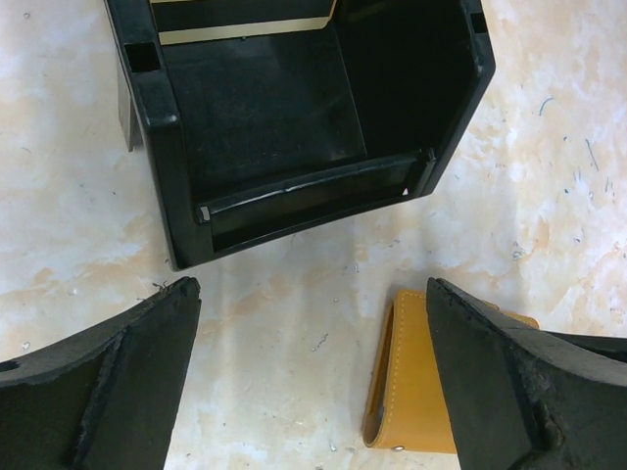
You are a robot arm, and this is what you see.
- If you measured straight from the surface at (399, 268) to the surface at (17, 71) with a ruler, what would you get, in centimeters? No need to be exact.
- about 19 centimeters
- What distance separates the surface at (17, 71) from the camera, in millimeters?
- about 156 millimeters
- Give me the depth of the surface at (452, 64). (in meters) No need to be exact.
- about 0.16 meters
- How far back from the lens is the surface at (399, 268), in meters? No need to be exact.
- about 0.22 meters
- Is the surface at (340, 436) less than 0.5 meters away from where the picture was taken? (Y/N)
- Y
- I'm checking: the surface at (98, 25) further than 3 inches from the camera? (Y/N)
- Y
